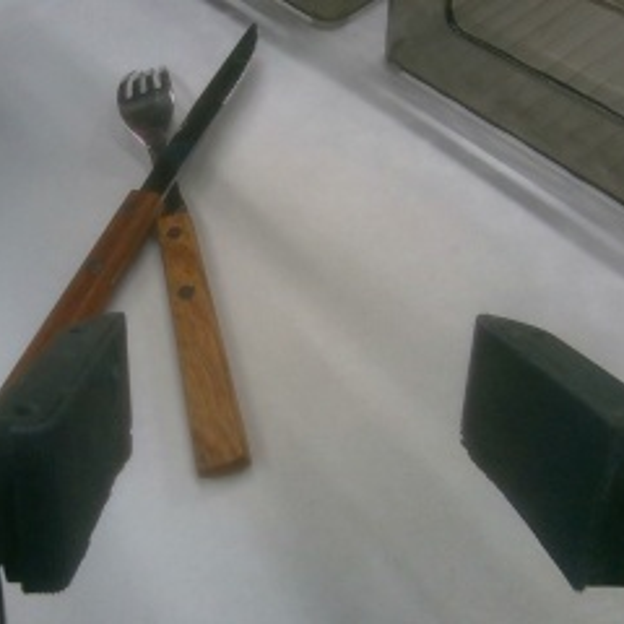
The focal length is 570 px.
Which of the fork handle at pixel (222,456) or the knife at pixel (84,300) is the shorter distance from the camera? the fork handle
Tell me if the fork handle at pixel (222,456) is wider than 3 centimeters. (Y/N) N
